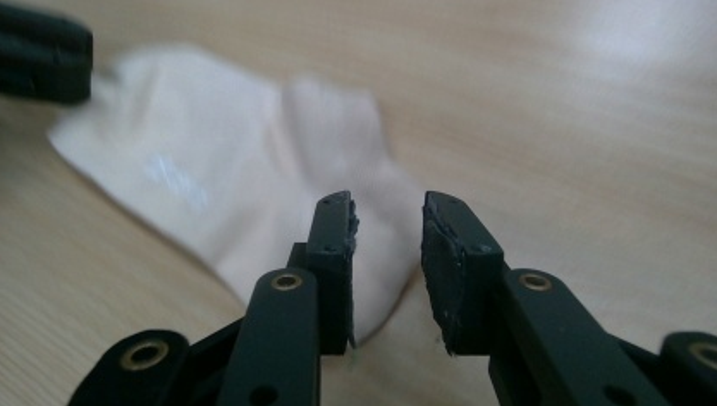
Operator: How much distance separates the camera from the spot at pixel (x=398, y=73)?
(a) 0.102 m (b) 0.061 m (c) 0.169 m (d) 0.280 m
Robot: c
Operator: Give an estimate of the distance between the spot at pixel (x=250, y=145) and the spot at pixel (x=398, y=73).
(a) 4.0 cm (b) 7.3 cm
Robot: b
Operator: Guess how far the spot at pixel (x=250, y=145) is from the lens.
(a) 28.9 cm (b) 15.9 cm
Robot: b
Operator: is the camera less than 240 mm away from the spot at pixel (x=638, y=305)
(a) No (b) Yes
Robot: b
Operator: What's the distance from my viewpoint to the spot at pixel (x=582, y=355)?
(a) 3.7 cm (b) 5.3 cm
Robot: b
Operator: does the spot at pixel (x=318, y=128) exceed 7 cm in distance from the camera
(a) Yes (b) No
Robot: a
